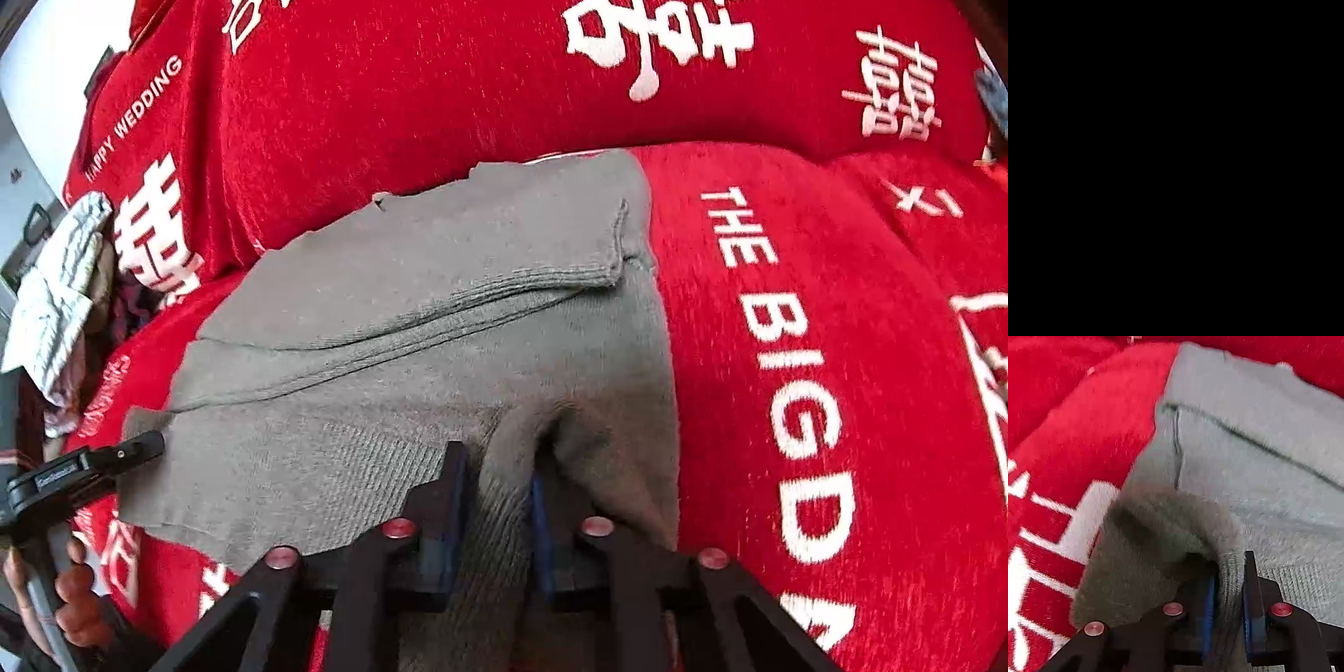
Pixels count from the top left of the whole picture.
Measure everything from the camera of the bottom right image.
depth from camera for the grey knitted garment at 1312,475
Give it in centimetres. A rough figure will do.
18 cm.
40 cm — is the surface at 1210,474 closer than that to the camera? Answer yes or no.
Yes
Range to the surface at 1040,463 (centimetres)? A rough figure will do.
18 cm, roughly.
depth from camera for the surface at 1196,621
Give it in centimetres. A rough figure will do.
I'd estimate 8 cm.
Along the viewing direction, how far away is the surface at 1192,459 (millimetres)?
I'd say 166 mm.
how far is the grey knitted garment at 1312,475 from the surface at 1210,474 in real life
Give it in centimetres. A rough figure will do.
About 9 cm apart.
